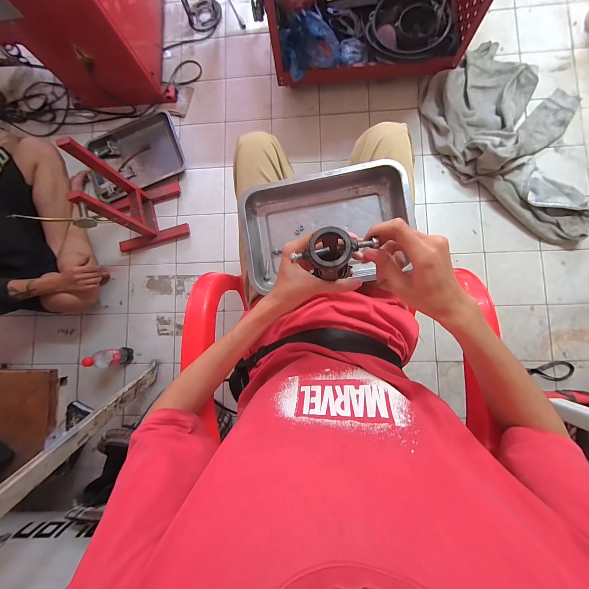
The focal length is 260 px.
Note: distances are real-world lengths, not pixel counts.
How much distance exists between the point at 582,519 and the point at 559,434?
0.413ft

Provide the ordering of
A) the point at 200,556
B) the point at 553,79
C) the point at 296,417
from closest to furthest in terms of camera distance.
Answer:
1. the point at 200,556
2. the point at 296,417
3. the point at 553,79

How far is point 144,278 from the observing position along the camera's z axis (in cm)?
115.5

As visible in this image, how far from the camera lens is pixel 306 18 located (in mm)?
999

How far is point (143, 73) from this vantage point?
1.142 meters

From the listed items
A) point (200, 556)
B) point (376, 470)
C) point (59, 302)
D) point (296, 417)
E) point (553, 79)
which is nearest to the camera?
point (200, 556)

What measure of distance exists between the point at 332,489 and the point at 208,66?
1711 mm

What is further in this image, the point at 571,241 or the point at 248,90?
the point at 248,90

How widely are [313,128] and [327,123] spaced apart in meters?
0.067

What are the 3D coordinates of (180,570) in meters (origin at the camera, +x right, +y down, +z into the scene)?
(-0.082, 0.200, 0.191)

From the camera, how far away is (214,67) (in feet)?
4.173

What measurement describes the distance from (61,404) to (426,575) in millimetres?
898

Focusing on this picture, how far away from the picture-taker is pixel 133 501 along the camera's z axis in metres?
0.251

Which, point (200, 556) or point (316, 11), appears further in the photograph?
point (316, 11)

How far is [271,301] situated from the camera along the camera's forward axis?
35.8 centimetres

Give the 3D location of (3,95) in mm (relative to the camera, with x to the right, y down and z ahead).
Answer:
(-1596, -1090, 1441)

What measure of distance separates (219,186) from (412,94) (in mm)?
935

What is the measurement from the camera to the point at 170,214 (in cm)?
117.8

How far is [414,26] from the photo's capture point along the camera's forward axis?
1.046 m

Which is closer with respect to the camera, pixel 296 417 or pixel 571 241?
pixel 296 417

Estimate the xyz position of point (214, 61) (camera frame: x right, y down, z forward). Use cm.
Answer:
(-38.6, -112.8, 127.3)

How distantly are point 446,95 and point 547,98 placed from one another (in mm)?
476

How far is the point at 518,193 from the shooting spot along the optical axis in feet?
3.363
